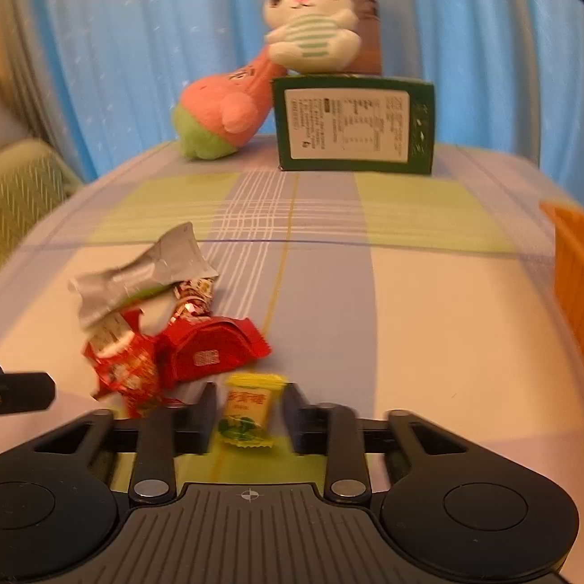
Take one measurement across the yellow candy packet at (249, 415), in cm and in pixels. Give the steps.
Physical span ≈ 3.6 cm
Edge pixels: (244, 447), (258, 373)
Apparent span = sqrt((258 - 244)^2 + (447 - 373)^2) = 75 px
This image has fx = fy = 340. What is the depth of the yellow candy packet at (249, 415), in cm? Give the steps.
Distance = focal length * physical span / apparent span = 340 * 3.6 / 75 = 16.3 cm
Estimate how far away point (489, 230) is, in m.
0.268
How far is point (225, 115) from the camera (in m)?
0.408
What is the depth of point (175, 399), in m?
0.177
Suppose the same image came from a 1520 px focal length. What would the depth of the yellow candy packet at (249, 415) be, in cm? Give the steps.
Distance = focal length * physical span / apparent span = 1520 * 3.6 / 75 = 73.0 cm
